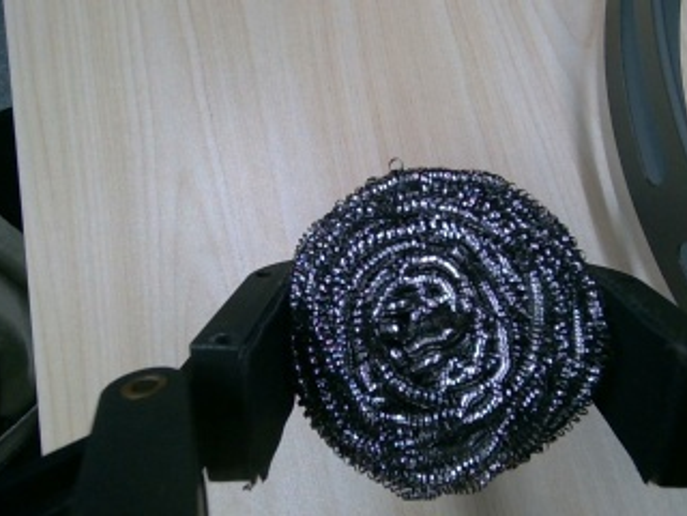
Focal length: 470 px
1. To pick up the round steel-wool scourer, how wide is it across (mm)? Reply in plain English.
Around 51 millimeters across.
